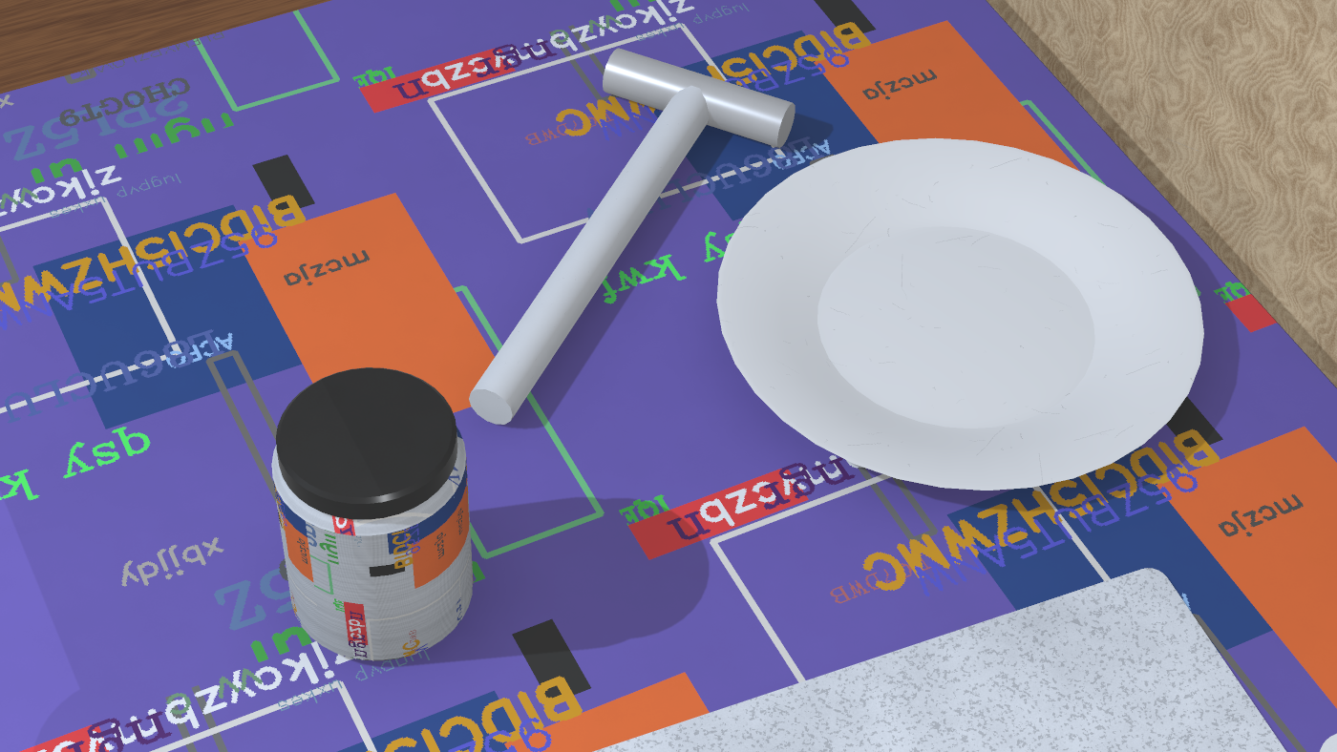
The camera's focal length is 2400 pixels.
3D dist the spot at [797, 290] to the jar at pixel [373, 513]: 0.33 metres
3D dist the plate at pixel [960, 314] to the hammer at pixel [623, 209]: 0.19 metres
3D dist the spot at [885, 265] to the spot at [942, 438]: 0.13 metres
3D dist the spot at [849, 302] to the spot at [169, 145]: 0.40 metres
